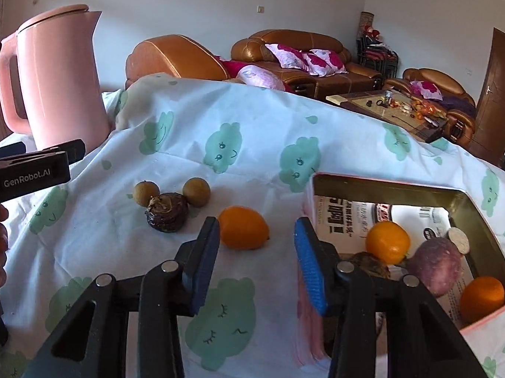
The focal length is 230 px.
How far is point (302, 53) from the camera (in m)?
2.359
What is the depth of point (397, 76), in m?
3.399
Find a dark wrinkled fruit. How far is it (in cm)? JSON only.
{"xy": [167, 211], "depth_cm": 17.3}
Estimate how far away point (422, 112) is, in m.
1.526
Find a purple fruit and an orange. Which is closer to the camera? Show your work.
Purple fruit: pixel (434, 262), depth ≈ 11.3 cm
Orange: pixel (243, 227), depth ≈ 16.4 cm
Comparison: 11.3 < 16.4
Answer: purple fruit
